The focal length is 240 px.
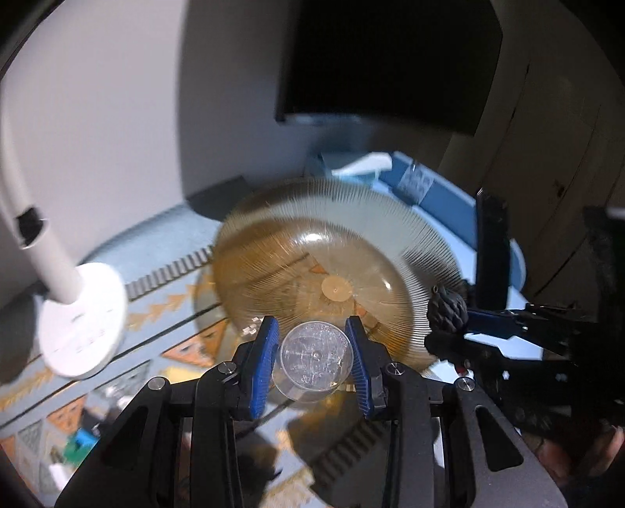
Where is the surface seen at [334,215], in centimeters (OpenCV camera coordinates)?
(3.6, -6.9, 35.6)

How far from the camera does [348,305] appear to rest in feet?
0.946

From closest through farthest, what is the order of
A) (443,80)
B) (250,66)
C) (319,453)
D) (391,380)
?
(391,380) < (319,453) < (250,66) < (443,80)

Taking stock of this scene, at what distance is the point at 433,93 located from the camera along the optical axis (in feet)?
1.210

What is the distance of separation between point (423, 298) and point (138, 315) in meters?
0.352

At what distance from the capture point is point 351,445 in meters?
0.177

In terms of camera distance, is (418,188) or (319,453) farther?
(418,188)

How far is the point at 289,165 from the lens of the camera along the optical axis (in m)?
0.429

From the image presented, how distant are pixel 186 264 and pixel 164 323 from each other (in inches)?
3.48

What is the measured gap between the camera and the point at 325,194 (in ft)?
1.107

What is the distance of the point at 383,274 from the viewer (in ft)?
1.107

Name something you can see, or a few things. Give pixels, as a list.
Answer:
- clear round plastic capsule (315,362)

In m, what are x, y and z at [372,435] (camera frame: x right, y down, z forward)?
(0.062, 0.172, 0.186)

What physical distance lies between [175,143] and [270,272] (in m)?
0.218

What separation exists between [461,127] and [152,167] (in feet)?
2.802

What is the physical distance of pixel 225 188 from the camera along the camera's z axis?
1.192 ft

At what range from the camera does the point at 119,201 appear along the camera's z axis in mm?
243

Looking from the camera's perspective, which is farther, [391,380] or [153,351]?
[153,351]
